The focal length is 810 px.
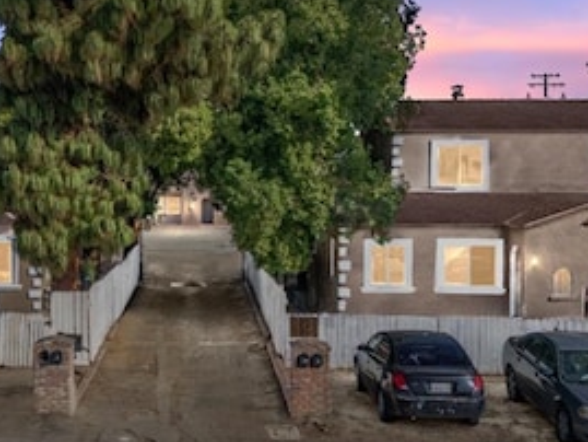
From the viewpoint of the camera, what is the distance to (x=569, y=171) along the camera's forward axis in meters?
29.7

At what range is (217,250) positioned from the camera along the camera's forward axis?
184 feet

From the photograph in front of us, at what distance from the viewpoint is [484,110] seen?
30558 millimetres

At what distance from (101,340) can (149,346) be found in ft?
4.79

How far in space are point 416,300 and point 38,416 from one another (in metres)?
15.1

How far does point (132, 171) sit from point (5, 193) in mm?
3099

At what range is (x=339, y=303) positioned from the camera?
27462 mm

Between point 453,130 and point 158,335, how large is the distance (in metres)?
12.5

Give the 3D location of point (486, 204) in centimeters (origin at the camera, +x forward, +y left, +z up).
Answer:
(2874, -645, 57)

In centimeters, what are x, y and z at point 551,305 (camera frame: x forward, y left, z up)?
(2695, -804, -264)

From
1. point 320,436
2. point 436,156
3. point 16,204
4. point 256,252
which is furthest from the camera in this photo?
point 436,156

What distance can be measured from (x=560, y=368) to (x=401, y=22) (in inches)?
607

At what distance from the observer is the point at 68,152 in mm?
18641

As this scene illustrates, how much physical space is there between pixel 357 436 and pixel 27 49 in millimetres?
10731

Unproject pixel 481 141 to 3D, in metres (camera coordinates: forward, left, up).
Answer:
(29.43, -6.47, 2.80)

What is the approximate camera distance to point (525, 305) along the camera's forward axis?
2698cm

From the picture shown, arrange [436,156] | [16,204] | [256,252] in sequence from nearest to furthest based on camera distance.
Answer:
[16,204]
[256,252]
[436,156]

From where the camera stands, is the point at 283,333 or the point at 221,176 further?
the point at 221,176

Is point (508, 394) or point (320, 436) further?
point (508, 394)

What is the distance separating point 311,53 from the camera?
2551 cm

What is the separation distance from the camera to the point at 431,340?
17341mm

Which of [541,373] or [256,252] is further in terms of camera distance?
[256,252]

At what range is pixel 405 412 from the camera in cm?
1590
